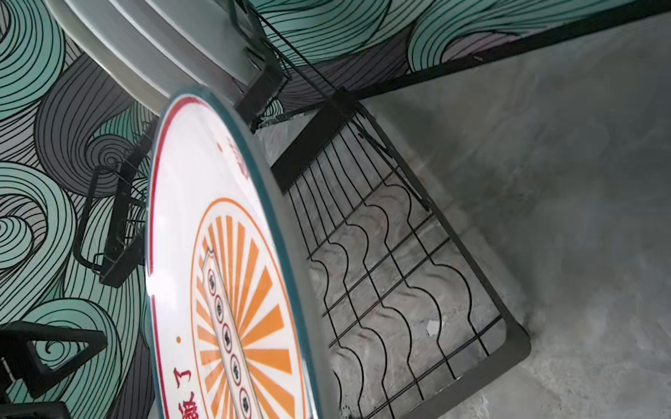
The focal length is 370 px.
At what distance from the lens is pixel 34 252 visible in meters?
0.637

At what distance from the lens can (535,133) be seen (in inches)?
15.47

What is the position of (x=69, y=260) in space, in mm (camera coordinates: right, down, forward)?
(-486, 87, 670)

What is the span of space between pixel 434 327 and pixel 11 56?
75.9 centimetres

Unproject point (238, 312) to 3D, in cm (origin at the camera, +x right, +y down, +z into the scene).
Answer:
(-4.3, 4.3, 16.5)

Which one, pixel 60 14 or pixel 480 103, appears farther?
pixel 480 103

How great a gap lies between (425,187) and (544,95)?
15.1 centimetres

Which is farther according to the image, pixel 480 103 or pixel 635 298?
pixel 480 103

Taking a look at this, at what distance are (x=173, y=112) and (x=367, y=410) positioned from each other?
1.074 feet

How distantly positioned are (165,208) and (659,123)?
39.3cm

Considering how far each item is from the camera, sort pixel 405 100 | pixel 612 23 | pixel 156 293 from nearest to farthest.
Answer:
1. pixel 156 293
2. pixel 612 23
3. pixel 405 100

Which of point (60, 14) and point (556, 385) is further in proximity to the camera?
point (556, 385)

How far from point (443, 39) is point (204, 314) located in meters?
0.468

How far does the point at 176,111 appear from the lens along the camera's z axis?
16.1 cm

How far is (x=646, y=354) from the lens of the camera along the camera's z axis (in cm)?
26.6

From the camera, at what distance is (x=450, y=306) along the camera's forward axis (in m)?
0.360

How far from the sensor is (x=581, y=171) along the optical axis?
348 mm

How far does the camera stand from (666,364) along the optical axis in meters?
0.257

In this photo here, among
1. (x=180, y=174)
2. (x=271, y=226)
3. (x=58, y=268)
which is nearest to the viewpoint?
(x=271, y=226)

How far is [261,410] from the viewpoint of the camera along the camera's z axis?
15.1 centimetres

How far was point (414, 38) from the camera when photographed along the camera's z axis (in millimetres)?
531

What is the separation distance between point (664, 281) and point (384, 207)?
0.271 meters

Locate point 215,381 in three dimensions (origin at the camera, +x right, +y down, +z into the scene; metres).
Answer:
(-0.060, 0.081, 0.184)
